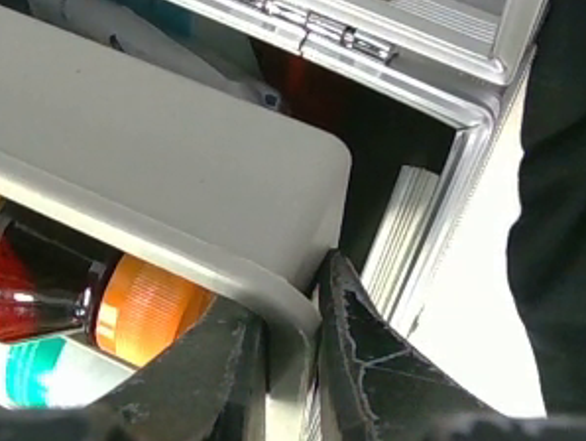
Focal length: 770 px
Input: depth from camera for the spot at pixel (569, 256)
Measure in mm. Use a full sentence.
Output: In camera coordinates, the spot at pixel (569, 256) has a depth of 239 mm.
Input: Is the spot at pixel (185, 294) less than 300 mm away from where the picture was taken? True or false?
Output: True
Input: How far would I have to move to get from the spot at pixel (309, 426) to the spot at pixel (156, 410) in a straight line, in mm? Use a full sentence.
Output: The spot at pixel (309, 426) and the spot at pixel (156, 410) sit about 72 mm from each other.
Input: How far is the spot at pixel (87, 154) from where the picture was taken, in mm? Use a full sentence.
Output: The z-distance from the camera to the spot at pixel (87, 154) is 126 mm.
Input: Looking at this photo, would you say the spot at pixel (339, 351) is nearer to the camera than the spot at pixel (156, 410)? True or false?
Output: False
Input: Q: distance between the spot at pixel (339, 351) and the spot at pixel (185, 294), in mm? Use a full sentence.
Output: Between the spot at pixel (339, 351) and the spot at pixel (185, 294), the distance is 54 mm.
